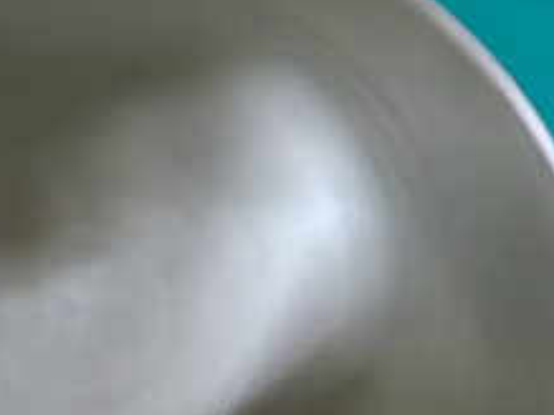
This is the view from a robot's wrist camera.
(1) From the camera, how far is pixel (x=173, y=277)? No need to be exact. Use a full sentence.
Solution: Judging by eye, pixel (x=173, y=277) is 5 inches from the camera.
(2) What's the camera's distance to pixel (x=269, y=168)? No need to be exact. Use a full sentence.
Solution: Relative to the camera, pixel (x=269, y=168) sits at a depth of 5 inches.
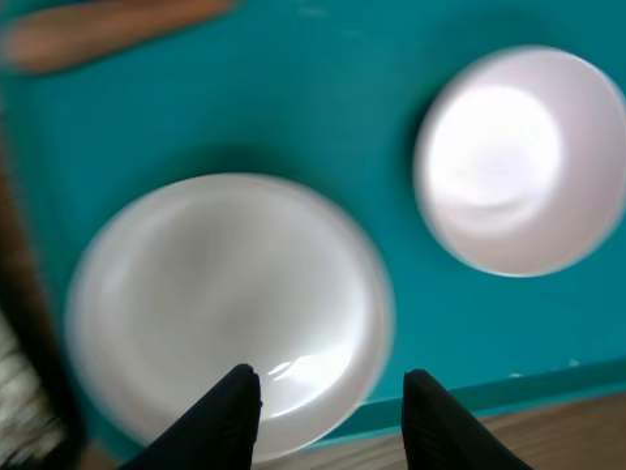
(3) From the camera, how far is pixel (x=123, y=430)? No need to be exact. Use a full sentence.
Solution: Judging by eye, pixel (x=123, y=430) is 11 inches from the camera.
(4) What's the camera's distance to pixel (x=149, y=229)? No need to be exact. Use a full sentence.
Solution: Relative to the camera, pixel (x=149, y=229) sits at a depth of 10 inches.
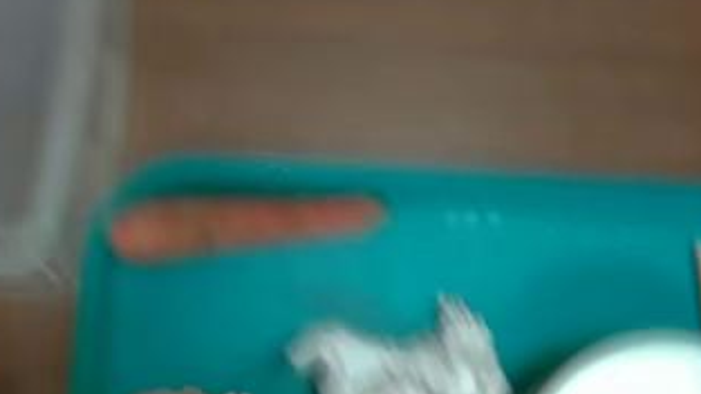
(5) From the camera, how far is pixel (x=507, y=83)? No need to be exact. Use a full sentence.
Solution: Judging by eye, pixel (x=507, y=83) is 14 inches from the camera.
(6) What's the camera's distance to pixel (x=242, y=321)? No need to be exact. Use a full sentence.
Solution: Relative to the camera, pixel (x=242, y=321) sits at a depth of 13 inches.
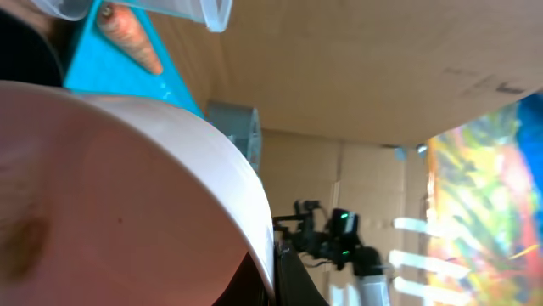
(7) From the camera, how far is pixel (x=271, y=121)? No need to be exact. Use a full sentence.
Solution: Judging by eye, pixel (x=271, y=121) is 45 inches from the camera.
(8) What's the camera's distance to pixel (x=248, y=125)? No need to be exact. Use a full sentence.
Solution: Relative to the camera, pixel (x=248, y=125) sits at a depth of 23 inches.
